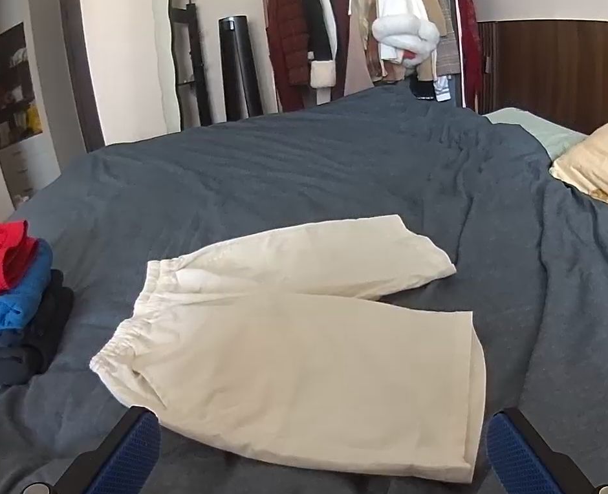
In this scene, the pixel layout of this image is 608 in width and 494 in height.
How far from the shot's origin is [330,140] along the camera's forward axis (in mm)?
1169

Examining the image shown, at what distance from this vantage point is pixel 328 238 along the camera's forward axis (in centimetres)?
61.7

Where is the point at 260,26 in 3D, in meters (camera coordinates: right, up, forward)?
(-0.229, 1.120, 1.811)

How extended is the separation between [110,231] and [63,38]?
354.1 centimetres

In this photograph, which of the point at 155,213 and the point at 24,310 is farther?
the point at 155,213

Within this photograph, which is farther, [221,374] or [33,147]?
[33,147]

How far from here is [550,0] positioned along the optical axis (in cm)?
102.6

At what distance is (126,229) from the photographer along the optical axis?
2.511 ft

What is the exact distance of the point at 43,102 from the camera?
111.92 inches

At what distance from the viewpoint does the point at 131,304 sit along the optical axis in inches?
20.75

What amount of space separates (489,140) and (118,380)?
91.9 cm

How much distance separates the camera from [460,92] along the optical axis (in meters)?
1.645

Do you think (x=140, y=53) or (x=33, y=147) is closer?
(x=140, y=53)

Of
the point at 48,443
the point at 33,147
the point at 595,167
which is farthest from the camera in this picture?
the point at 33,147

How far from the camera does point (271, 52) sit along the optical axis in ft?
5.463

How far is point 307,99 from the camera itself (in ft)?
5.750

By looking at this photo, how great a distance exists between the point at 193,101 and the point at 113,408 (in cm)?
194.5

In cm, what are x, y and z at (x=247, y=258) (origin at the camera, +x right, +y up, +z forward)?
(-8.3, -1.7, 59.1)

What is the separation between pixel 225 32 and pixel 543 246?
5.859 feet

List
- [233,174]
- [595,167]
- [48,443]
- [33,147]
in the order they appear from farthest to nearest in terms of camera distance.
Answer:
[33,147] > [233,174] > [595,167] > [48,443]

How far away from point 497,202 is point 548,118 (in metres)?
0.886

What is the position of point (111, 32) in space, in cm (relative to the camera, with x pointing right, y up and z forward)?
(-107.9, 122.8, 183.8)

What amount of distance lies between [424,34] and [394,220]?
1.222 m
